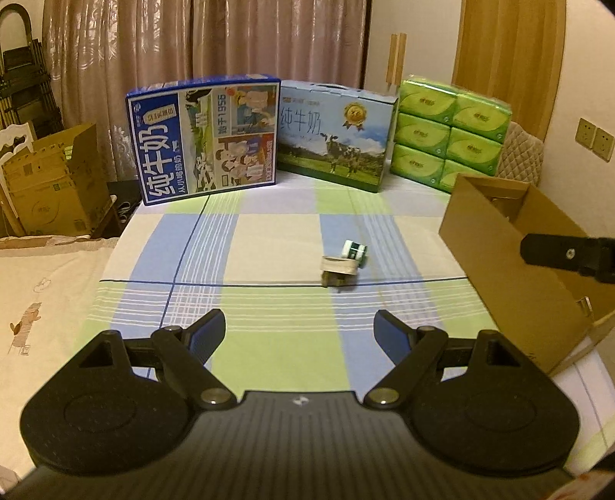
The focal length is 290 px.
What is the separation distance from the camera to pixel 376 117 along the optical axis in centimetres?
51.0

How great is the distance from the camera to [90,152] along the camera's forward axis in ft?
2.914

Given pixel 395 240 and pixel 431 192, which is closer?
pixel 395 240

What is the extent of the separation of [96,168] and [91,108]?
2.075ft

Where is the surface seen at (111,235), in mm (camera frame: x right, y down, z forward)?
(-855, -40, 1100)

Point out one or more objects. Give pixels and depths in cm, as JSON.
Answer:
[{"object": "cardboard box", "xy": [499, 261], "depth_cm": 33.5}, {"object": "pale blue milk carton", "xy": [333, 134], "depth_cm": 56.7}, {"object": "green-and-white jar", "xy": [353, 250], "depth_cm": 41.6}, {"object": "dark blue milk carton", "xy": [208, 140], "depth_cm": 48.9}, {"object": "checked bedsheet", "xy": [269, 239], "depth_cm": 46.9}, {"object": "green tissue packs", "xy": [445, 130], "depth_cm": 56.4}]

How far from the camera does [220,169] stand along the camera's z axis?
1.768 ft

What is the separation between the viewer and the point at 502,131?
0.485m

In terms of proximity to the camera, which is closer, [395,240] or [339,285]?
[339,285]

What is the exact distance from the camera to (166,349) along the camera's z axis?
0.079m

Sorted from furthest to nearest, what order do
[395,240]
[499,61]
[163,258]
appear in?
1. [499,61]
2. [395,240]
3. [163,258]

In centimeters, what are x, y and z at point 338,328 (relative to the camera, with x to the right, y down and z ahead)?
(4.6, 10.3, 34.0)

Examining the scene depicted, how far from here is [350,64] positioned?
129.2 cm

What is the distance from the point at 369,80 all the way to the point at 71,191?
1421 millimetres

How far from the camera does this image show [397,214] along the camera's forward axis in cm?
54.8

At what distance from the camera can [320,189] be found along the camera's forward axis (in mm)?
608

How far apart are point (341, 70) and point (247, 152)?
1.150m

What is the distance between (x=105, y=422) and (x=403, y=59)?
1197 mm
